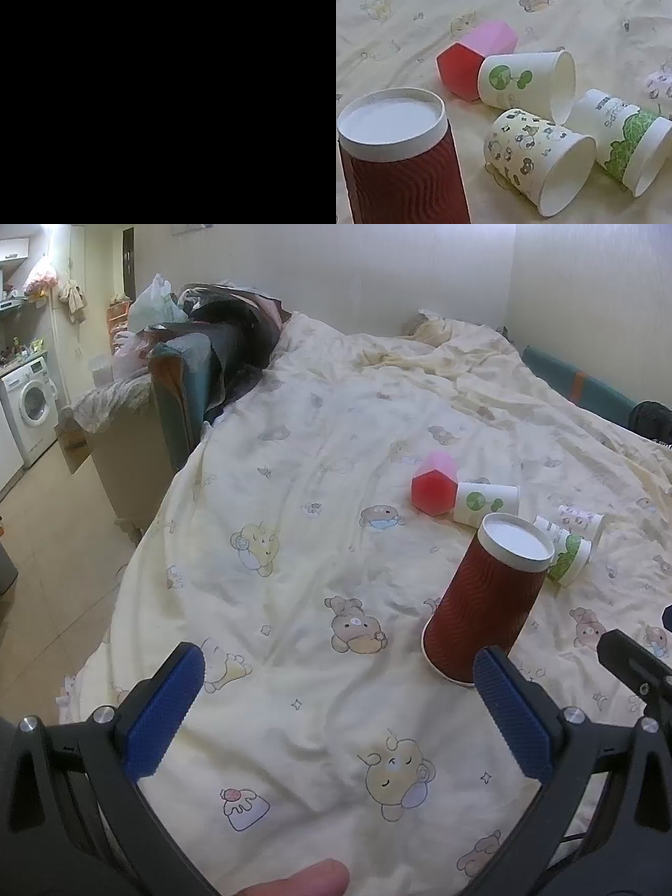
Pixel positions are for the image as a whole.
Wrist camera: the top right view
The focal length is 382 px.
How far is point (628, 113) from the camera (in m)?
0.28
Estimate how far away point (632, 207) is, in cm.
28.5
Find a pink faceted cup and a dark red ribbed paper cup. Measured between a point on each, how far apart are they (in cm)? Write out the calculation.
Pink faceted cup: at (473, 57), depth ≈ 37.9 cm
Dark red ribbed paper cup: at (409, 212), depth ≈ 19.4 cm
Gap across the image ≈ 12.4 cm
Depth gap = 37.9 − 19.4 = 18.5 cm
Total distance = √(gap across the image² + depth gap²) = √(12.4² + 18.5²) = 22.3 cm
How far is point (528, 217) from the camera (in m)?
0.28
